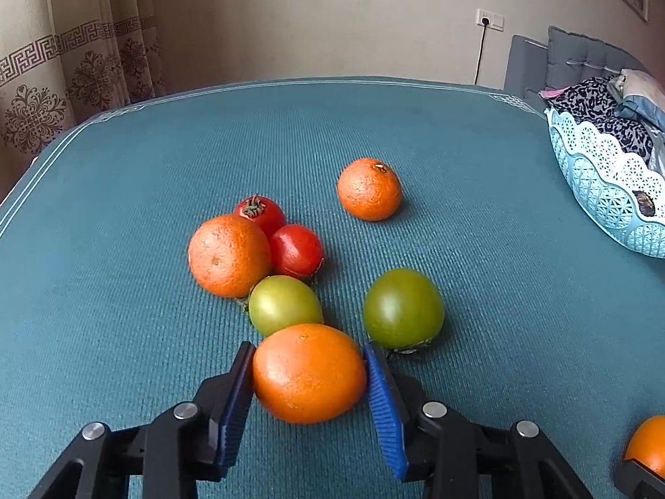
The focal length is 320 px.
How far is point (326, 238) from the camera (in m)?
0.183
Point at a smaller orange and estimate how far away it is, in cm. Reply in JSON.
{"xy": [369, 190], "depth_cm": 17.3}
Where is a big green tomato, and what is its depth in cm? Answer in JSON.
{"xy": [404, 311], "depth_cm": 11.9}
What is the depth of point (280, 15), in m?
0.994
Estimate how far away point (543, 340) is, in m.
0.135
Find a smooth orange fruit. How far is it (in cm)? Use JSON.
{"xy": [309, 370], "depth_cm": 10.0}
